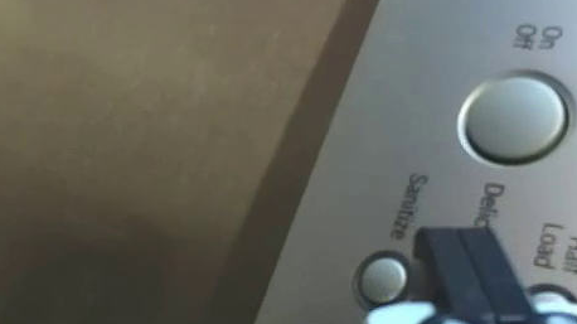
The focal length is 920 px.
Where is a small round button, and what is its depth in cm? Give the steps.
Location: (515, 116)
Opposite edges: (462, 119), (567, 119)
Apparent size = 567 - 462 = 105 px
Physical size ≈ 2.3 cm
Depth = focal length × physical size / apparent size = 920 × 2.3 / 105 = 20.2 cm
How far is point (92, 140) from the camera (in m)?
0.285
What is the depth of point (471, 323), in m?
0.129
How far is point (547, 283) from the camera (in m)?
0.180
